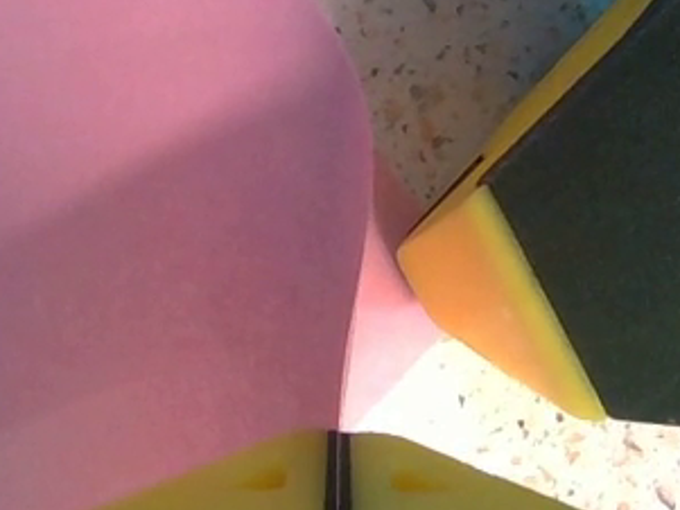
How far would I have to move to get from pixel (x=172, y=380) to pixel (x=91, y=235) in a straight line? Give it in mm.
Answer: 25 millimeters
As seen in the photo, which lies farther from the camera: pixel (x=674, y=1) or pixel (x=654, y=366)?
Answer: Pixel (x=654, y=366)
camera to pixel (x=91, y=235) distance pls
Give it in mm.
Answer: 128 millimeters
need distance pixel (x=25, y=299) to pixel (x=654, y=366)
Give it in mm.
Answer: 84 millimeters
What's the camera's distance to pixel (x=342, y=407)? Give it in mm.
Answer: 147 millimeters
